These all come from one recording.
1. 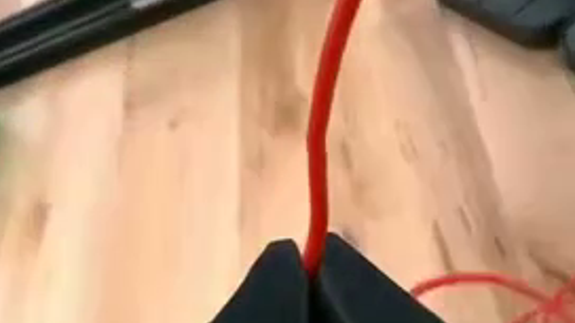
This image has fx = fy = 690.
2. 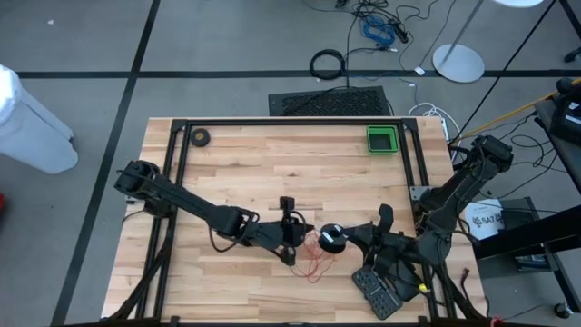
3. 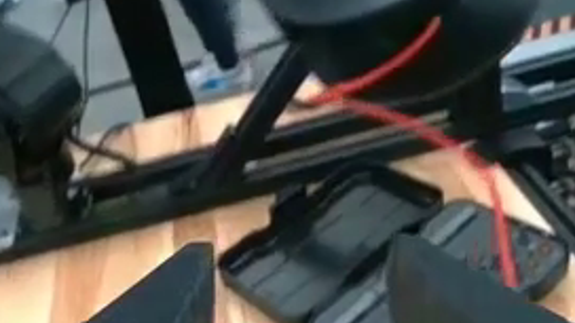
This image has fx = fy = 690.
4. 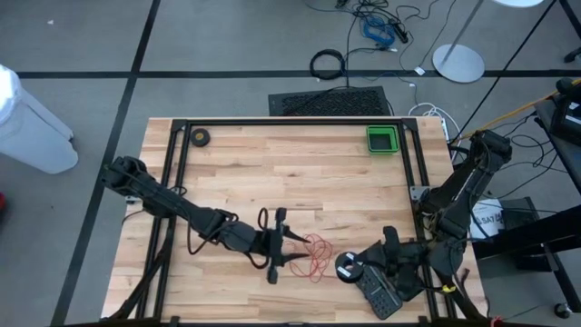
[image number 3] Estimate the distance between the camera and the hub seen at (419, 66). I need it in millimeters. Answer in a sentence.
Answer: The distance from the camera to the hub seen at (419, 66) is 174 mm.
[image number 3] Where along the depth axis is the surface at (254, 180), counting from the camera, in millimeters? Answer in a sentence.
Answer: The image puts the surface at (254, 180) at a depth of 566 mm.
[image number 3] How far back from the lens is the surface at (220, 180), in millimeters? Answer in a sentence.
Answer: The distance from the camera to the surface at (220, 180) comes out to 560 mm.
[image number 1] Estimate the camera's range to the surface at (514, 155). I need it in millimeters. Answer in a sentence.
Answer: The depth of the surface at (514, 155) is 333 mm.
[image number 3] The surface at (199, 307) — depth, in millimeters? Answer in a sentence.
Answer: The z-distance from the camera to the surface at (199, 307) is 82 mm.
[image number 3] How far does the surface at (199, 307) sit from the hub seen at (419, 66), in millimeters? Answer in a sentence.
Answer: The straight-line distance between the hub seen at (419, 66) and the surface at (199, 307) is 110 mm.
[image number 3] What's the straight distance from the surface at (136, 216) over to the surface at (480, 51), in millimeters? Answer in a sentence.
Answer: Measured point to point, the surface at (136, 216) and the surface at (480, 51) are 432 mm apart.
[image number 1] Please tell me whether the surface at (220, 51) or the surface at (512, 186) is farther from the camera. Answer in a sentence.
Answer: From the camera's viewpoint, the farther of the surface at (220, 51) and the surface at (512, 186) is the surface at (220, 51).
